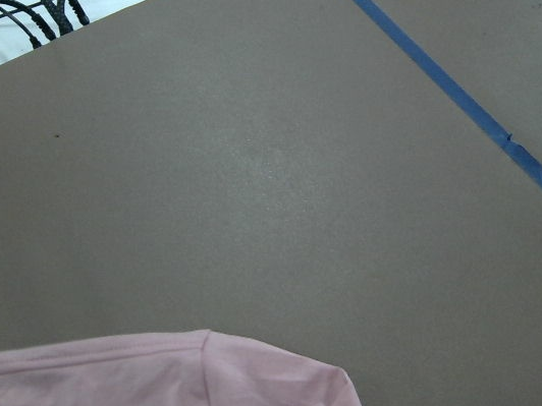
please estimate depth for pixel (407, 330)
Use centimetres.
I'd estimate 21.6 centimetres.
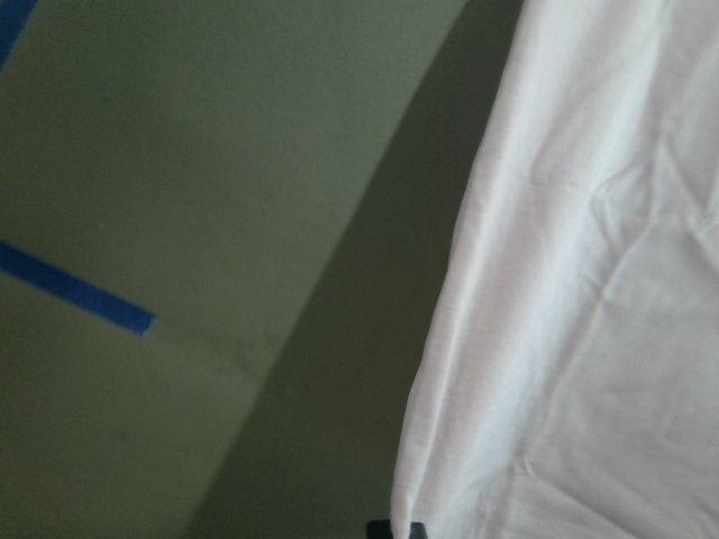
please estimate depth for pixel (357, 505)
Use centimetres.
I'd estimate 21.3 centimetres.
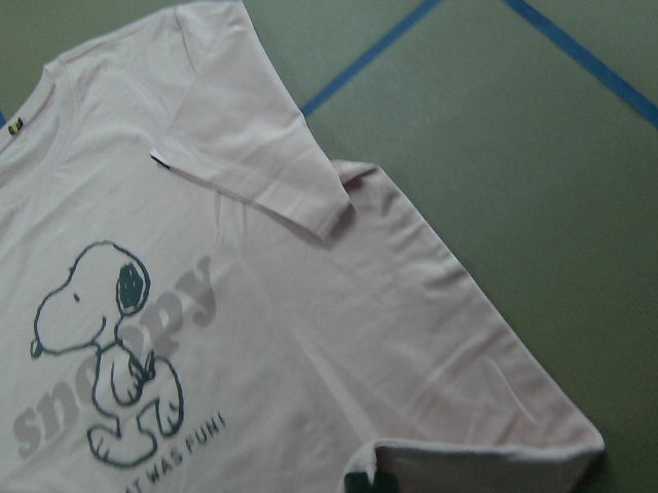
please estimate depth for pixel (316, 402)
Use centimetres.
I'd estimate 30.6 centimetres.
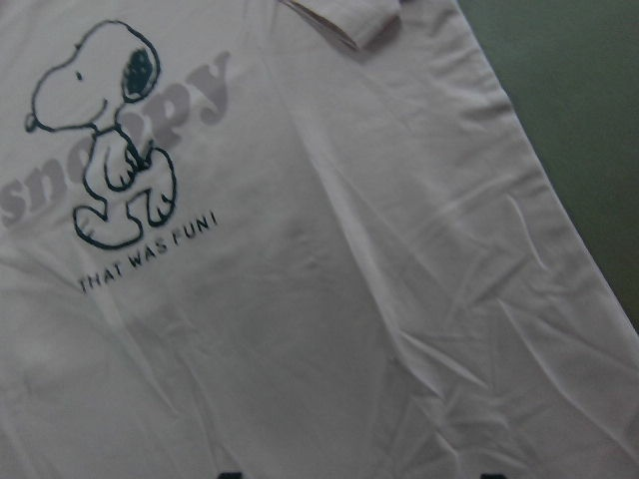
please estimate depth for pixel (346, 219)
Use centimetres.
I'd estimate 27.3 centimetres.
